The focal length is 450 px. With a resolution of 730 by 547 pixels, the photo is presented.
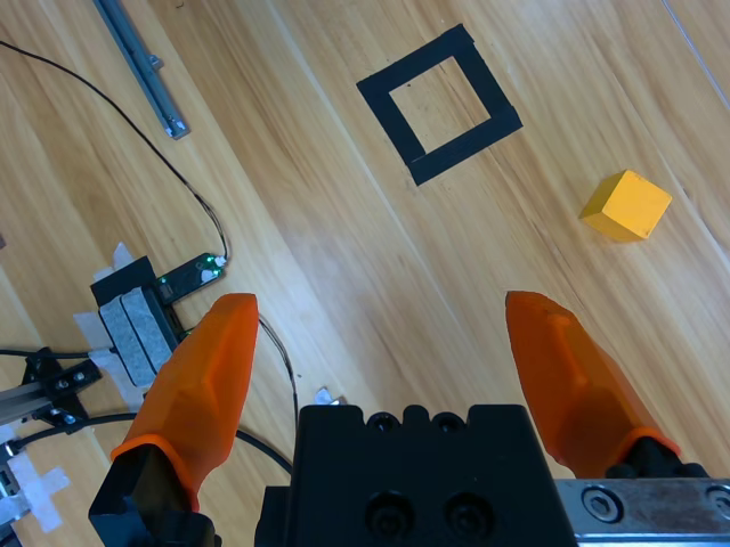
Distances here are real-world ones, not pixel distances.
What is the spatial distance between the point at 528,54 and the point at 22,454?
547 millimetres

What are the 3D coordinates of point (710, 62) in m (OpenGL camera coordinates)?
(0.288, 0.184, -0.369)

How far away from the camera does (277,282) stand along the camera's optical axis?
1.230 feet

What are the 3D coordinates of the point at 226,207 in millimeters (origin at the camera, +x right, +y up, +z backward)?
(-117, 63, -377)

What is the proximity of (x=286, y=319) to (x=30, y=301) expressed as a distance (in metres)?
0.223

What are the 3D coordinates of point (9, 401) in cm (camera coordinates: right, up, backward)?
(-26.1, -8.7, -32.5)

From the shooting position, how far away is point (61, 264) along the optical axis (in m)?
0.380

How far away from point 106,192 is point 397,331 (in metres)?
0.275

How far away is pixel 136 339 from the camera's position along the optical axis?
357 mm

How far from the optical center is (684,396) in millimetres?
365

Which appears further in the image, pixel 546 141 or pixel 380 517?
pixel 546 141

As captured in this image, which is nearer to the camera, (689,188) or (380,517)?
(380,517)

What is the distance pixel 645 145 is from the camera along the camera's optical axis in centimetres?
36.9

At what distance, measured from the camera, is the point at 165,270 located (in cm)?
37.7

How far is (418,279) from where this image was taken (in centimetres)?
37.2

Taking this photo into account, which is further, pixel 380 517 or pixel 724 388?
pixel 724 388

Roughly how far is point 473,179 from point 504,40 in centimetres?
12.1

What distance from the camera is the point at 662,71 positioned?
1.212 feet

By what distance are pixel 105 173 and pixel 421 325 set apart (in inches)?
11.75

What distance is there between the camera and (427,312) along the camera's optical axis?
37.2cm

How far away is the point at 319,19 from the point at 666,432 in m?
0.451
